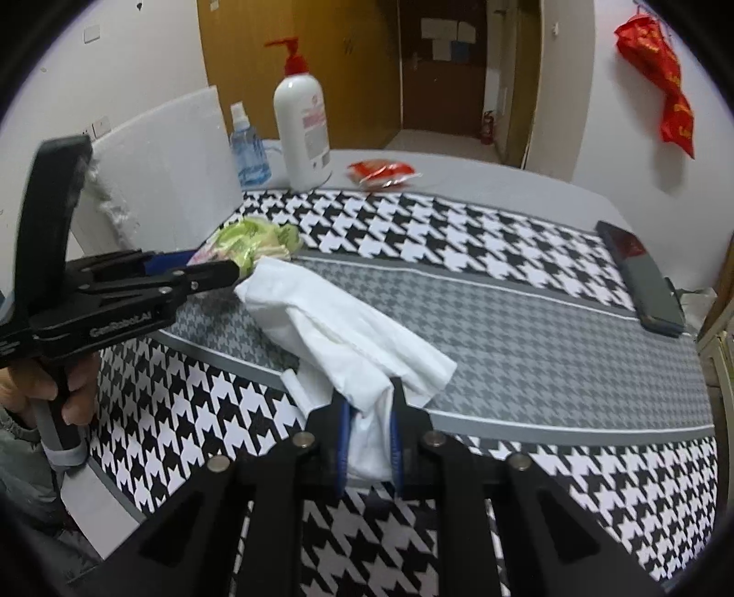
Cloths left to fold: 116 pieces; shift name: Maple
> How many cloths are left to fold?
There are 116 pieces left to fold.
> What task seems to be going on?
Handling a cloth with grippers
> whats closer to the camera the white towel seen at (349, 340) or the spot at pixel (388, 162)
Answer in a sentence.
The closer one is the white towel seen at (349, 340).
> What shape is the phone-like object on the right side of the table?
A rounded rectangle
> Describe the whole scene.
A table with a black, white and grey houndstooth covering holds several items, including a pump bottle, a small spray bottle, some packets and a dark phone-like device. A gripper in the foreground holds a white cloth, and a hand holds another black gripper at the left. Behind the table are white walls, a yellowish-brown wooden panel and a dark brown door.
